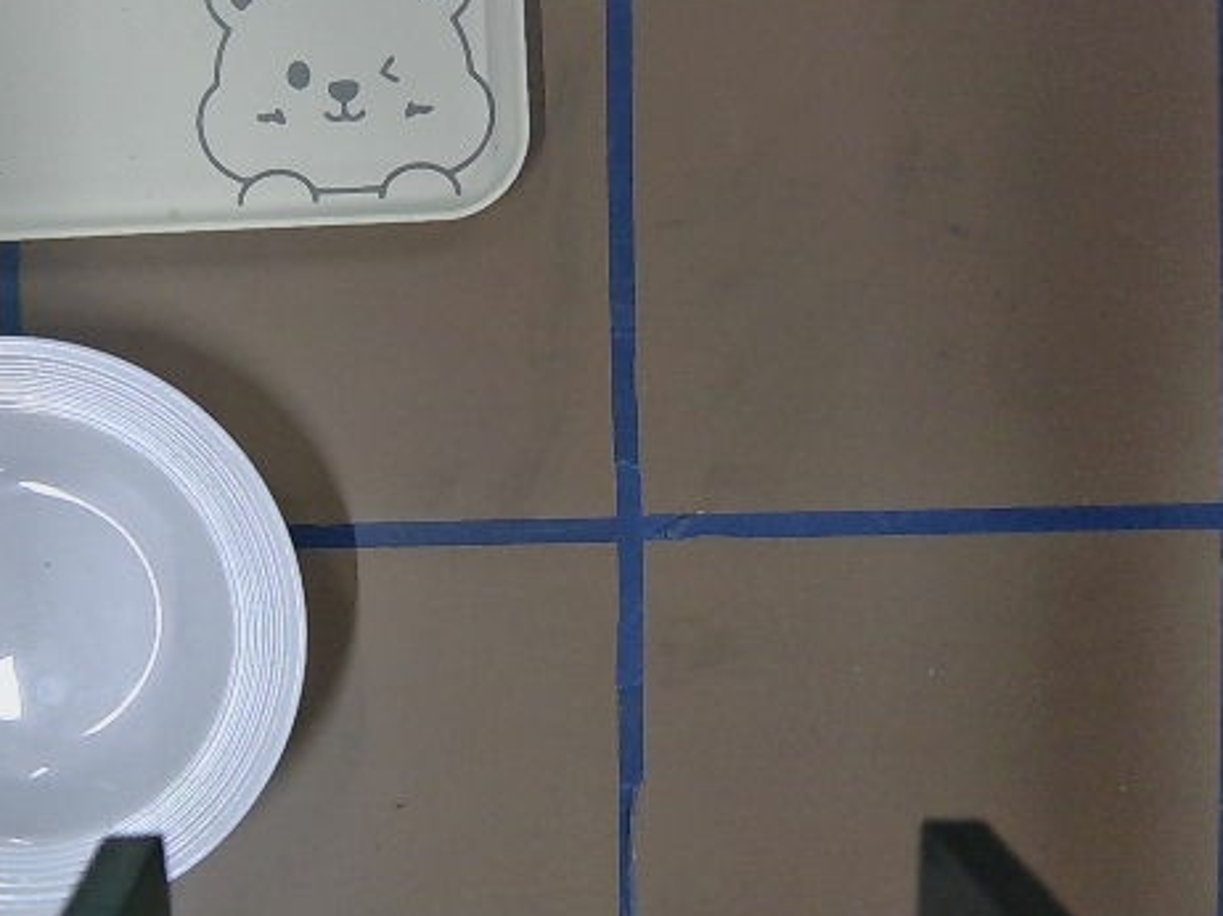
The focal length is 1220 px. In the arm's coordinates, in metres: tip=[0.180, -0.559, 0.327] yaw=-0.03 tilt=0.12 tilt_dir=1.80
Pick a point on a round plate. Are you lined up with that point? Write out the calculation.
Round plate: at (11, 596)
Spot straight below the gripper: (505, 577)
Gap right in the picture ≈ -0.194 m
Gap up in the picture ≈ -0.005 m
Picture right, in the arm's axes = (cos(yaw), sin(yaw)) = (cos(-0.03), sin(-0.03)) = (1.000, -0.030)
Picture up, in the arm's axes = (-sin(yaw), cos(yaw)) = (0.030, 1.000)
Move = gap right * picture right + gap up * picture up = -0.194 * (1.000, -0.030) + (-0.005) * (0.030, 1.000) = (-0.194, 0.001) m
Goal = tip + move = (0.180, -0.559) + (-0.194, 0.001) = (-0.014, -0.558) m
Length of the move = sqrt((-0.194)^2 + 0.001^2) = 0.194 m
Lined up (within 0.02 m)? 0.194 >= 0.02, so no
